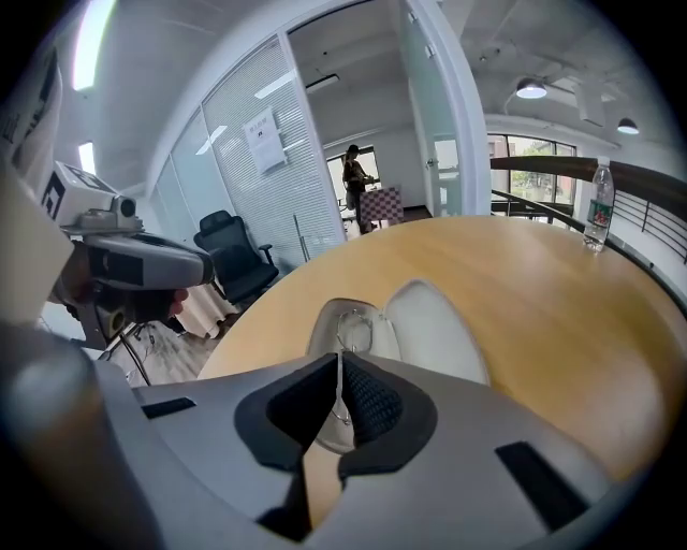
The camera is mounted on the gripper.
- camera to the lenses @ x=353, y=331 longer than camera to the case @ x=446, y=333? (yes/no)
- yes
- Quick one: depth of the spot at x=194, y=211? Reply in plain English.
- The depth is 171 cm.
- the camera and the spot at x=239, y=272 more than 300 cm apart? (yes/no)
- no
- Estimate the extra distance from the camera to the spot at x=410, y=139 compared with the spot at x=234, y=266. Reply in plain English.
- Approximately 133 cm.
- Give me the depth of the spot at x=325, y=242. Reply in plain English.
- 134 cm, roughly.
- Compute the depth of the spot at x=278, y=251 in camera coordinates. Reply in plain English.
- Maybe 158 cm.
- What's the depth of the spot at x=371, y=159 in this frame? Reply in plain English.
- The camera is 333 cm from the spot at x=371, y=159.
